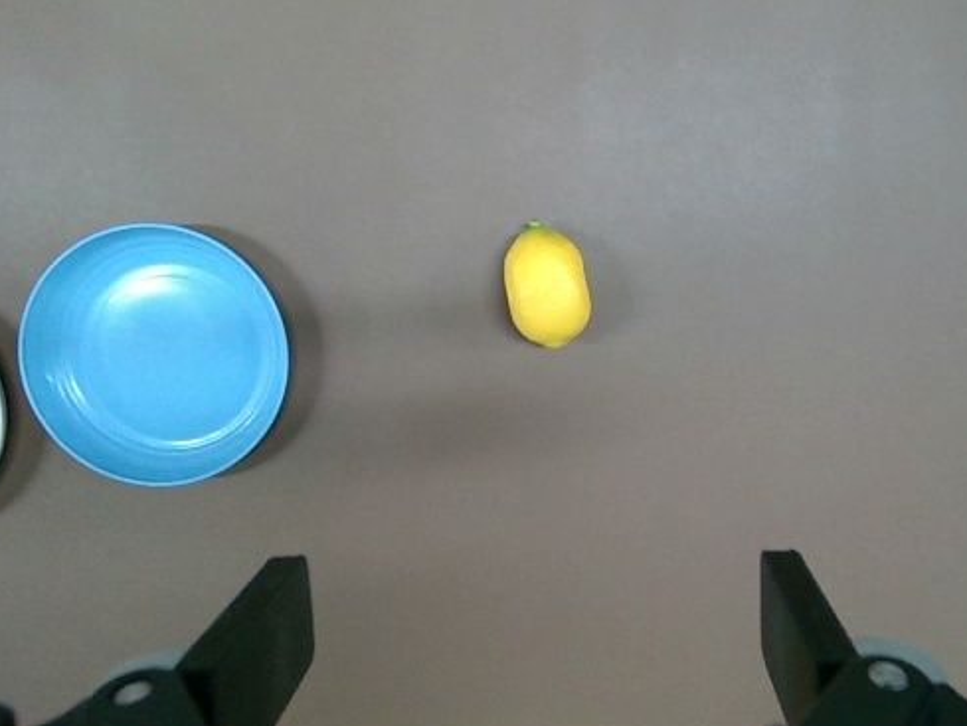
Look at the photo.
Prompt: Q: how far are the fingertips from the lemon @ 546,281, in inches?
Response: 14.7 in

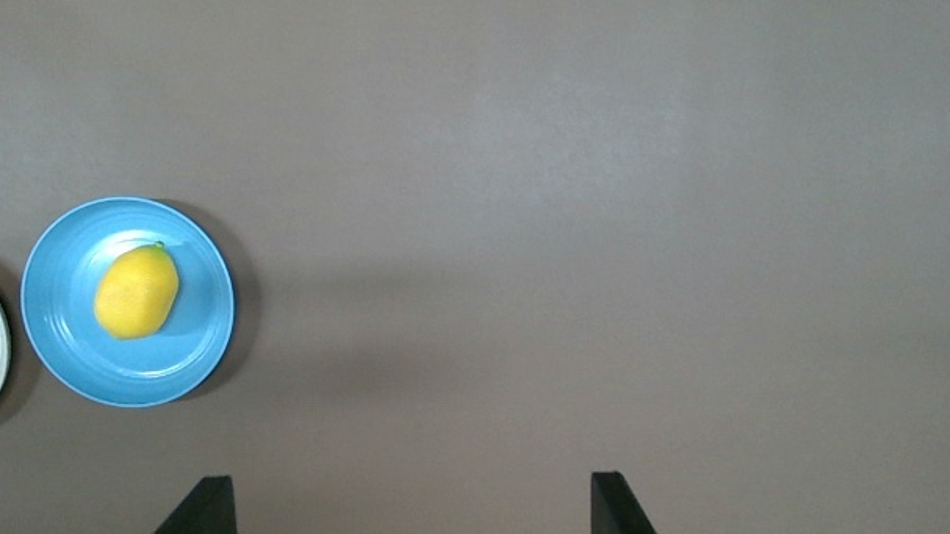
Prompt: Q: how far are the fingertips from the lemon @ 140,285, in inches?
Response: 17.5 in

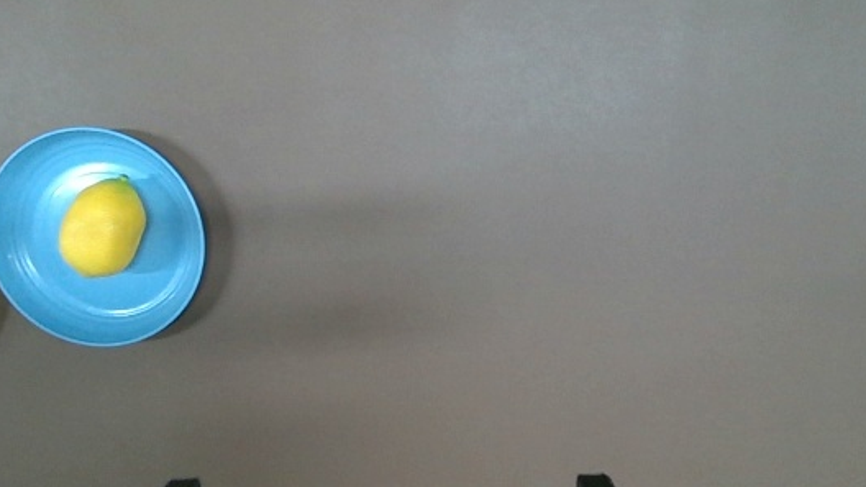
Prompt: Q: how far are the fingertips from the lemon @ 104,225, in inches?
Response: 17.7 in

